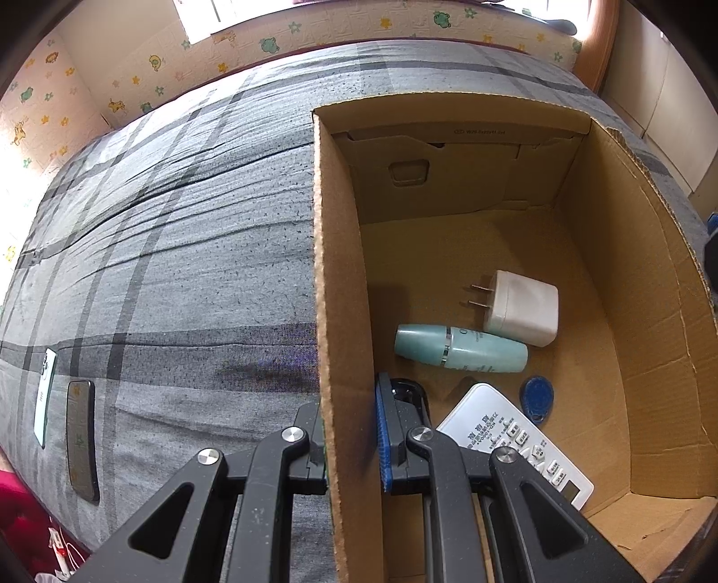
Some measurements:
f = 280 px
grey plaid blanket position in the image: column 179, row 251
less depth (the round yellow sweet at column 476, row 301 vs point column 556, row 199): No round yellow sweet visible.
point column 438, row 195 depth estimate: 0.205 m.
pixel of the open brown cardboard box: column 341, row 269
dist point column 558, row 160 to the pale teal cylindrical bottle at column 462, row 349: 0.184 m.
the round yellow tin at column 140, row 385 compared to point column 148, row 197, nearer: Not visible.
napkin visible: NO.
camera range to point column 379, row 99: 0.131 m.
